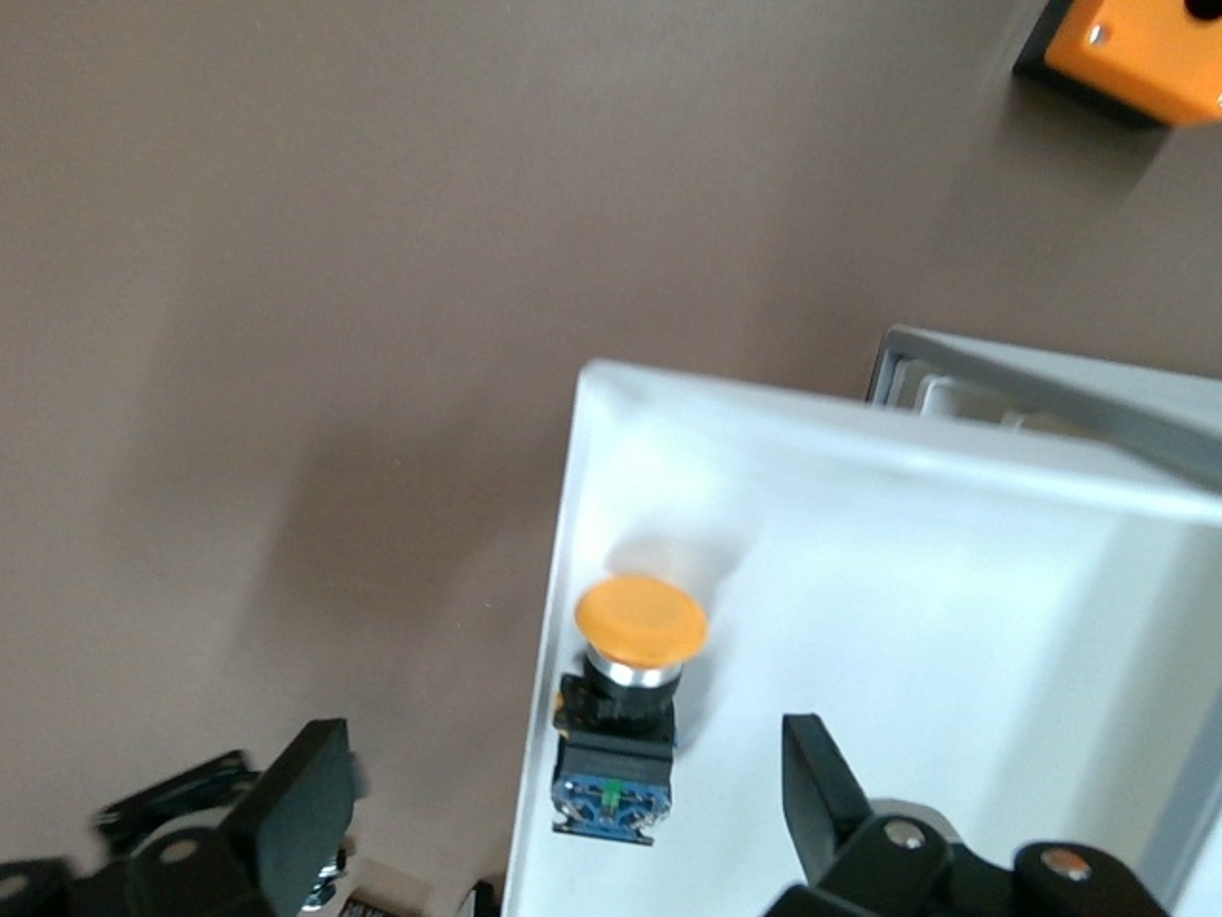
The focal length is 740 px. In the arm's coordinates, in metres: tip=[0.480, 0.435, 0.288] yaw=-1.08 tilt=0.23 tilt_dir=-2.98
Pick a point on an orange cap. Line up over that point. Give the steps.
Orange cap: pixel (642, 621)
Where the gripper would land: (586, 627)
Error right in the picture ≈ 0.015 m
Error up in the picture ≈ 0.000 m
Picture right, in the arm's axes = (cos(yaw), sin(yaw)) = (cos(-1.08), sin(-1.08)) = (0.471, -0.882)
Picture up, in the arm's axes = (-sin(yaw), cos(yaw)) = (0.882, 0.471)
Move = error right · picture right + error up · picture up = 0.015 · (0.471, -0.882) + 0.000 · (0.882, 0.471) = (0.007, -0.013) m
New position = tip + move = (0.480, 0.435) + (0.007, -0.013) = (0.487, 0.422) m
Length of the move = √(0.007² + (-0.013)²) = 0.015 m
Already lined up (within 0.02 m)? 0.015 < 0.02, so yes
